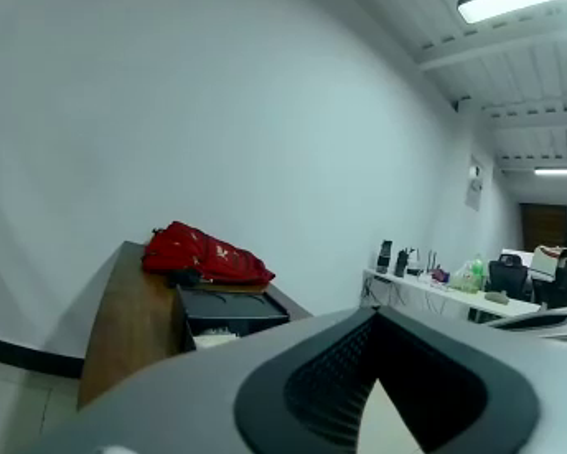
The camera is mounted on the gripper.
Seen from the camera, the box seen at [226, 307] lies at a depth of 2 feet.
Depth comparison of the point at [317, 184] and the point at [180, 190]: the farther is the point at [317, 184].
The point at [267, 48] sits 4 feet from the camera.
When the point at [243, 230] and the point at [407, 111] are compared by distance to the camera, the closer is the point at [243, 230].
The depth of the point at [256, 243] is 5 feet.
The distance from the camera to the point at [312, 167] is 5 feet.
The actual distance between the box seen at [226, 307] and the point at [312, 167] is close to 4 feet.
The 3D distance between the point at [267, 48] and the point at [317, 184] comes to 3 feet.
